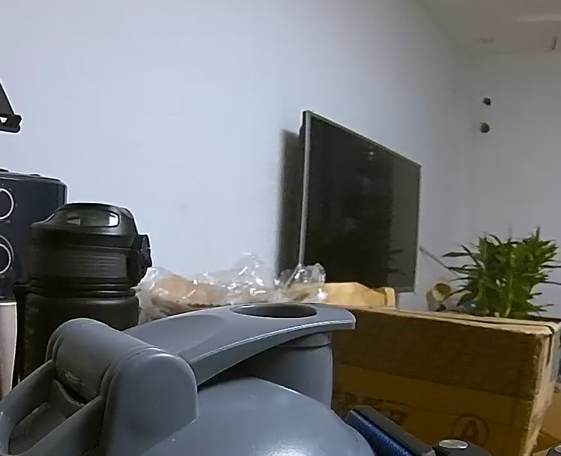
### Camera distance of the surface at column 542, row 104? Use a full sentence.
The surface at column 542, row 104 lies at roughly 3.03 m from the camera.

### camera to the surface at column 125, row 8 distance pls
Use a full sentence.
In this image, the depth of the surface at column 125, row 8 is roughly 1.14 m.

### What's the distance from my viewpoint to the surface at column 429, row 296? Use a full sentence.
The camera sees the surface at column 429, row 296 at a depth of 2.65 m.

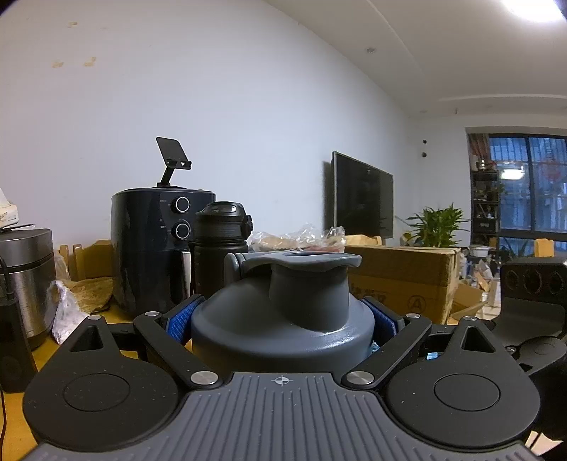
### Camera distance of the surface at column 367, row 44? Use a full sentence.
The surface at column 367, row 44 lies at roughly 1.57 m from the camera.

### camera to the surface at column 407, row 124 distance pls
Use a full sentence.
In this image, the depth of the surface at column 407, row 124 is roughly 2.76 m.

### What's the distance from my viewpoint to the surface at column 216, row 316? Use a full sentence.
The camera sees the surface at column 216, row 316 at a depth of 0.10 m.

